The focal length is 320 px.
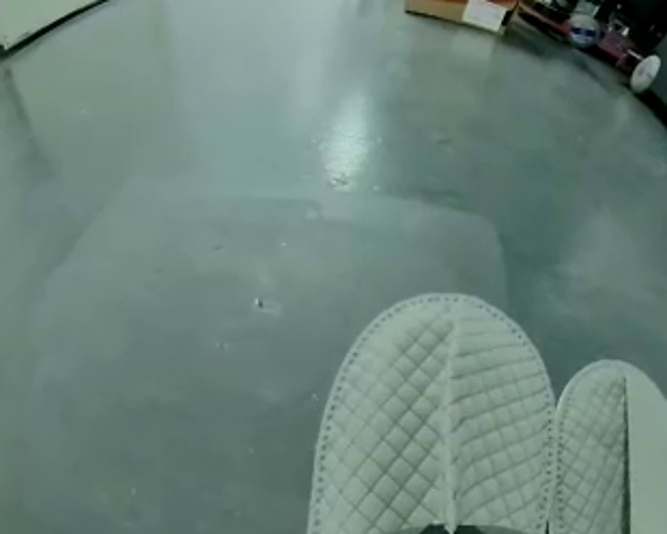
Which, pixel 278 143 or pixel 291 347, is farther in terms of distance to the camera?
pixel 278 143

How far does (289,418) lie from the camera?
155mm

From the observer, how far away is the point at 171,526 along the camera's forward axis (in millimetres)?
124

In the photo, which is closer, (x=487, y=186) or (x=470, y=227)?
(x=470, y=227)

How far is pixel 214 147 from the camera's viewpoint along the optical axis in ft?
1.035

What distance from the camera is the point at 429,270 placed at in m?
0.215

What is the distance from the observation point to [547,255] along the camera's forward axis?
0.750ft

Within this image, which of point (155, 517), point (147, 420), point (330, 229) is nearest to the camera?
point (155, 517)

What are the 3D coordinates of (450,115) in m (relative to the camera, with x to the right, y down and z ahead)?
(0.126, -0.186, 0.374)

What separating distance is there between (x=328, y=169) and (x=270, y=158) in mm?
52

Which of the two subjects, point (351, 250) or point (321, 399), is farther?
point (351, 250)

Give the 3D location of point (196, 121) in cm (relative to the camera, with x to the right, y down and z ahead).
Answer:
(-14.4, -15.2, 35.2)

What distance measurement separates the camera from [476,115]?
0.382 metres

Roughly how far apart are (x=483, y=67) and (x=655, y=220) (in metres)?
0.397

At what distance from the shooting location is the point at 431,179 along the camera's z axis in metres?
0.283

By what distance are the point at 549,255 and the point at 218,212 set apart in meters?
0.256

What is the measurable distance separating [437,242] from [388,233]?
0.036m

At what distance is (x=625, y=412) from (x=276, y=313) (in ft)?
0.726

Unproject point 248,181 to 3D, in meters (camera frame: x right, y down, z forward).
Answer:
(-0.068, -0.068, 0.278)

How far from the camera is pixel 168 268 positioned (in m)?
0.223

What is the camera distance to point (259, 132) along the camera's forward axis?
1.085ft

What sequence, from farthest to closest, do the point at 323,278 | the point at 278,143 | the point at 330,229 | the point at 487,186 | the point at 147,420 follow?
the point at 278,143 → the point at 487,186 → the point at 330,229 → the point at 323,278 → the point at 147,420

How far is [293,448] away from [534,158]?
373mm
